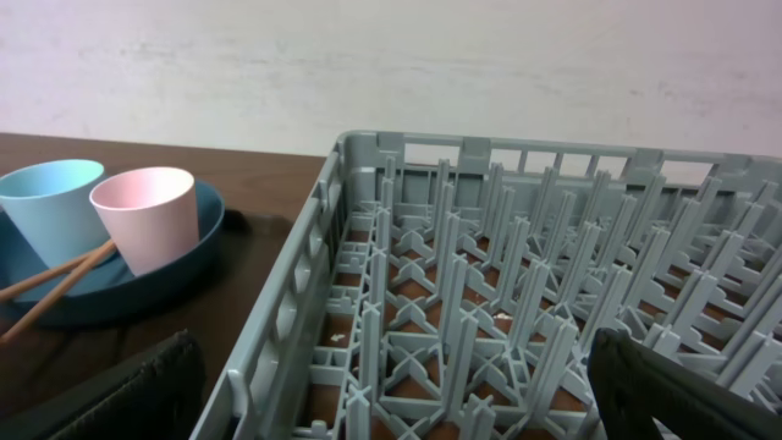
How is the cup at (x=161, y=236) positioned relative to the camera? Give its x, y, z in millimetres, where the axes are x right, y up, z backward.
Answer: (-181, -15, -317)
